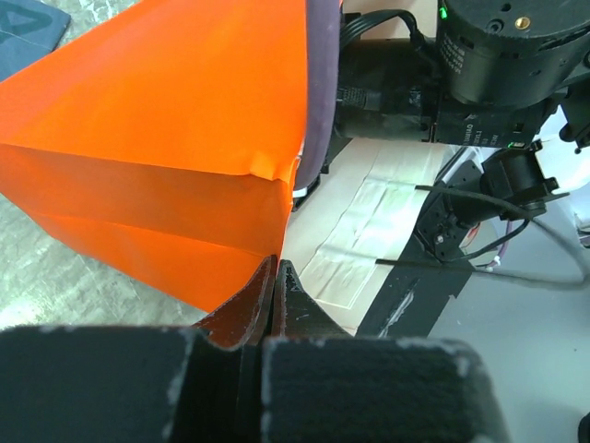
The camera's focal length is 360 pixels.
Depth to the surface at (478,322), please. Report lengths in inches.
The surface at (478,322) sits about 19.5 in away.
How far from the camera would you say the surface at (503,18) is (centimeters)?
Roughly 11.0 cm from the viewpoint.
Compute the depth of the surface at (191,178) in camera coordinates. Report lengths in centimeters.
Looks like 13.2 cm.
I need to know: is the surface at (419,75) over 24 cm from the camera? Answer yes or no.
No
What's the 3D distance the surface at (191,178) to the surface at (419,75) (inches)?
It's about 5.0 in.
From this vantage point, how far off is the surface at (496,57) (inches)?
Close to 4.8 in.
